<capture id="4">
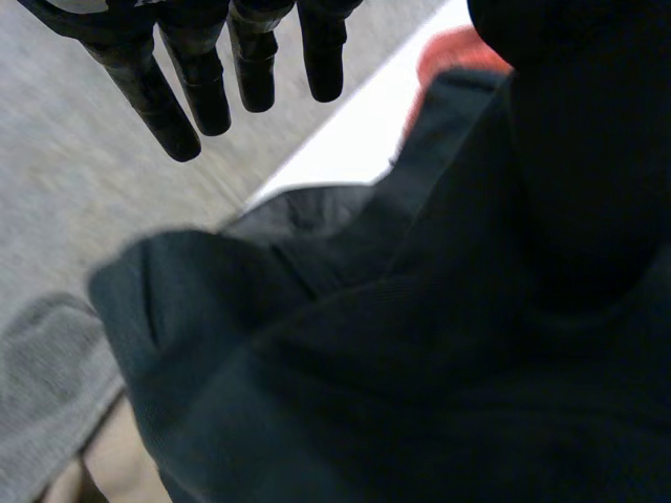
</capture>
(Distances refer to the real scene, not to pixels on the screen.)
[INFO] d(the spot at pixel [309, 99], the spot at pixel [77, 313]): 49.2 cm
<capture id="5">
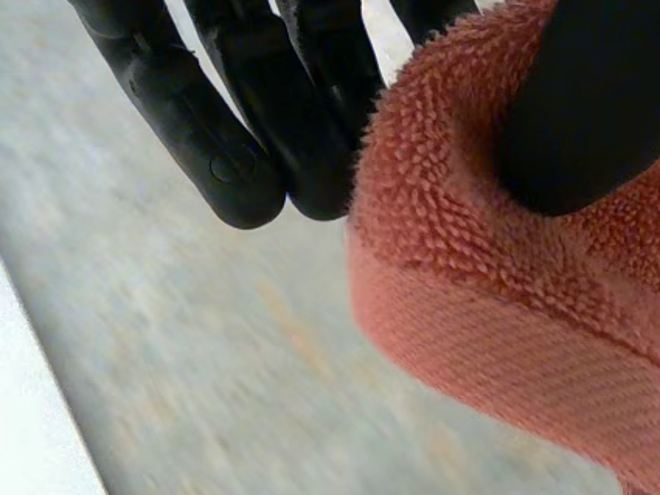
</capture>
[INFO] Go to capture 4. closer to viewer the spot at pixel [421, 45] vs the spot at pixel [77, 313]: the spot at pixel [77, 313]
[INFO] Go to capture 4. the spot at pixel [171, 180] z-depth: 57.7 cm
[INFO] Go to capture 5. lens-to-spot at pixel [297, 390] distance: 54.1 cm
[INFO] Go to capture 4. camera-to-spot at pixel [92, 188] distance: 52.4 cm
